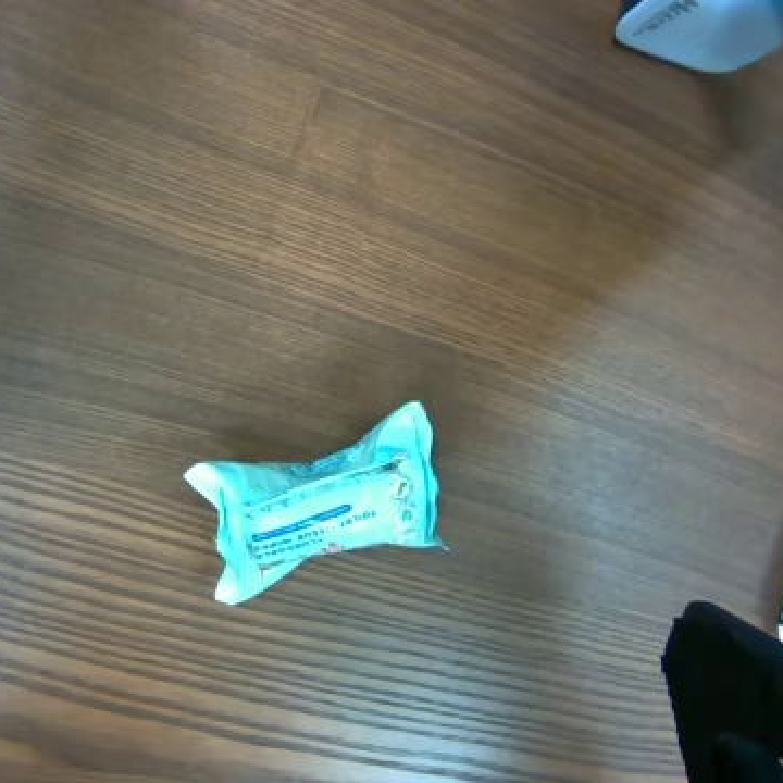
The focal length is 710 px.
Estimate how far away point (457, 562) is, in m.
0.407
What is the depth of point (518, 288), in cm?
39.7
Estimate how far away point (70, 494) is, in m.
0.346
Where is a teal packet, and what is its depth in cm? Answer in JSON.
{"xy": [346, 501], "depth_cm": 33.6}
